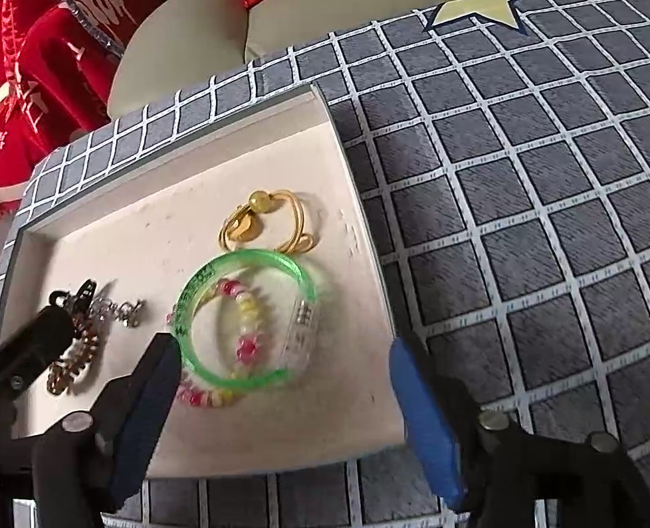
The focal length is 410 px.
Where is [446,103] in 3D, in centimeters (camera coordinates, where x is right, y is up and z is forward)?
(8.0, 10.1, 24.0)

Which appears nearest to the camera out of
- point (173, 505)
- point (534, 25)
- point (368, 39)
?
point (173, 505)

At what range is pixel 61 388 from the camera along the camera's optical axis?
223 mm

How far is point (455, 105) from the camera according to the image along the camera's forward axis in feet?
0.782

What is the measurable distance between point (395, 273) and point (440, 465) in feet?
0.437

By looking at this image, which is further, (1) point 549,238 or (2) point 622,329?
(1) point 549,238

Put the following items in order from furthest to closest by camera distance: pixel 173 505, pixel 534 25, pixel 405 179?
pixel 534 25
pixel 405 179
pixel 173 505

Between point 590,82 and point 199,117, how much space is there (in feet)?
1.019

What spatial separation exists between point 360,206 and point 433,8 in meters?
0.225

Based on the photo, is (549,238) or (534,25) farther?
(534,25)

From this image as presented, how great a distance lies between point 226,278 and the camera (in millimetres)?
224

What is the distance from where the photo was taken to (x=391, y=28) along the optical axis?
296 mm

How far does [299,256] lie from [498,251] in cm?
10.5

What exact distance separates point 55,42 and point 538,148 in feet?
2.766

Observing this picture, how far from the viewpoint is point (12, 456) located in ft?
0.200

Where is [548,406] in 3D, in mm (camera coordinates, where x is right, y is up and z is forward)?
(97, -62, 150)

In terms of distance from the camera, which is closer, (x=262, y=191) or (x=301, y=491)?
(x=301, y=491)

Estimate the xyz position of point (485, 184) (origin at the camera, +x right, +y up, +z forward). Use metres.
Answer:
(0.088, 0.041, 0.207)

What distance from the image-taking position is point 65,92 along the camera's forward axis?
660 mm

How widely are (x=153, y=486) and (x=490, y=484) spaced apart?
0.194 m

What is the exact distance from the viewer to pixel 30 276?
0.289m

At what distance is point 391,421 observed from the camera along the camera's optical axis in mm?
170

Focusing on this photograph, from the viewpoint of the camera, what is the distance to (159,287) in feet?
0.798
